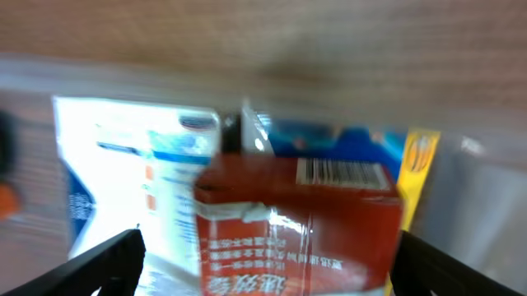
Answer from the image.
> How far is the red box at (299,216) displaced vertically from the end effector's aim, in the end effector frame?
15 mm up
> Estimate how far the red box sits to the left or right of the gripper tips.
13 mm to the right
